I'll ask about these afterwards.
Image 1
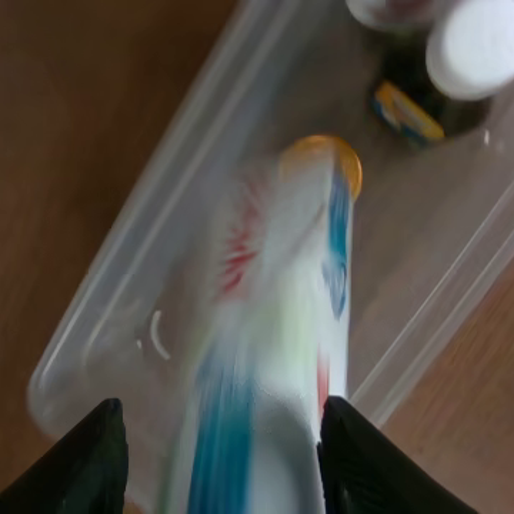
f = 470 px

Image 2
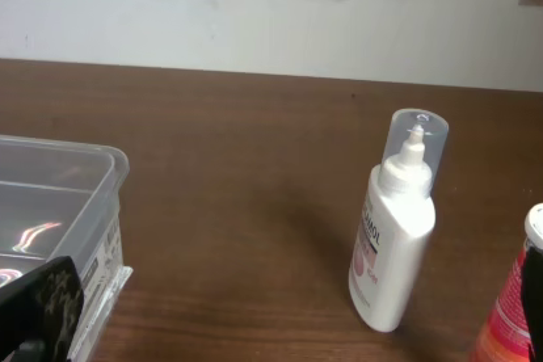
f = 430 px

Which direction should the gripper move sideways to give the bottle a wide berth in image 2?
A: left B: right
A
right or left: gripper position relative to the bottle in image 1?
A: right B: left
B
